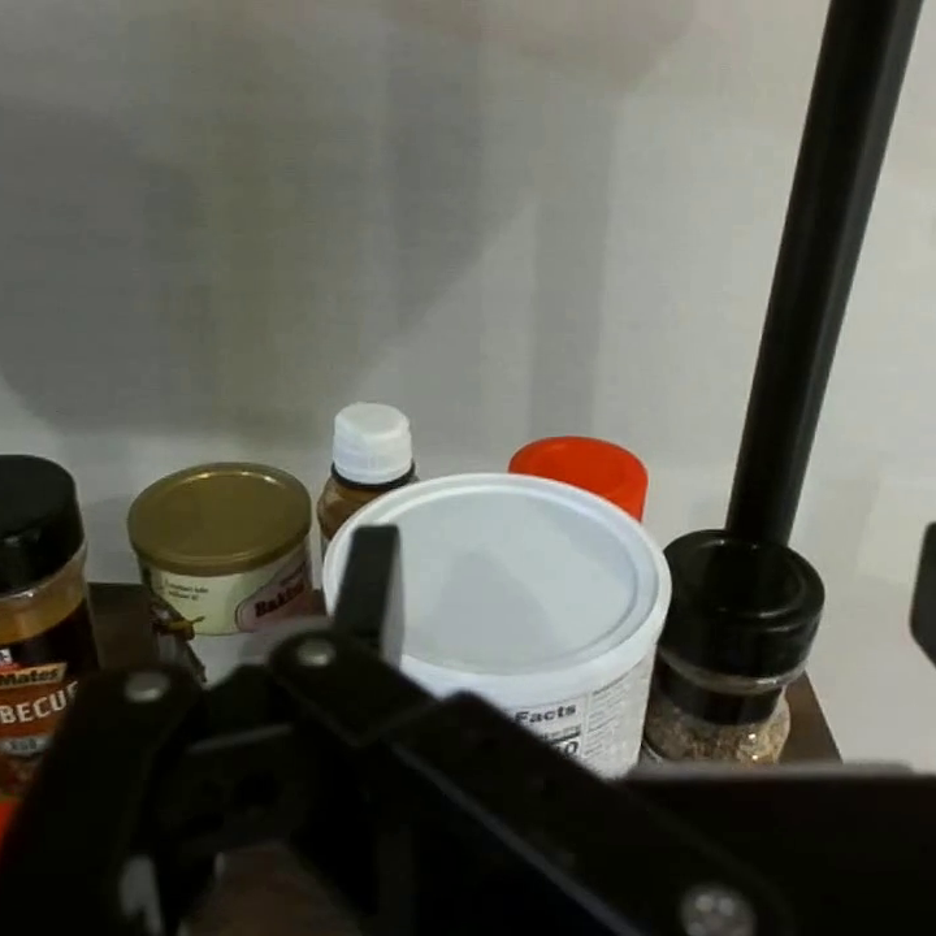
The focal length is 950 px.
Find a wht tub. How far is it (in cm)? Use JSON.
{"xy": [502, 572], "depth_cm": 28.9}
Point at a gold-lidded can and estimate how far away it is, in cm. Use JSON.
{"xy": [219, 528], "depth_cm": 36.6}
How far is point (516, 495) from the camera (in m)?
0.325
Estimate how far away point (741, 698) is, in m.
0.302
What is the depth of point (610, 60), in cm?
46.7
